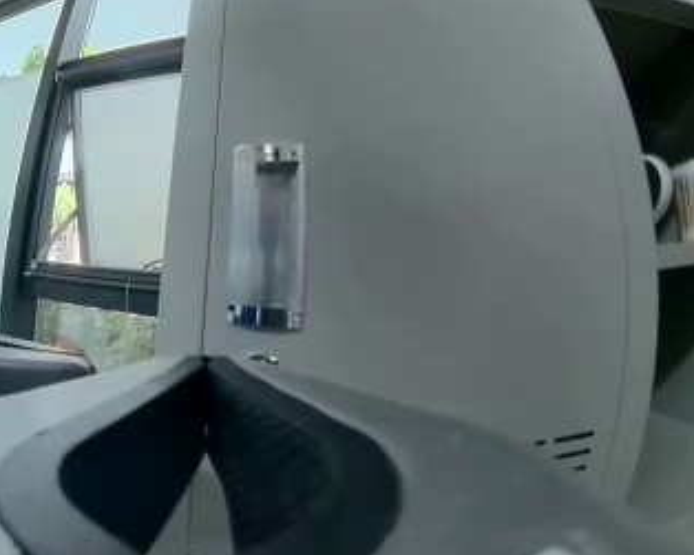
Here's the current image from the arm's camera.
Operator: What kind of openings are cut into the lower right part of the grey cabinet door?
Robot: Slots
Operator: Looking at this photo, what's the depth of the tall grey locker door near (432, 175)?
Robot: Somewhere near 19.3 centimetres.
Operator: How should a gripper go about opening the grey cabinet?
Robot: Grip the handle and pull gently.
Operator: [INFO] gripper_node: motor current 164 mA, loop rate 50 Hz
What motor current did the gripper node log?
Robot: 164 mA
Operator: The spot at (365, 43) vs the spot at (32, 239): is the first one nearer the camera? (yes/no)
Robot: yes
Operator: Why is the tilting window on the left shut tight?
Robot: It isn't shut; it's propped open.
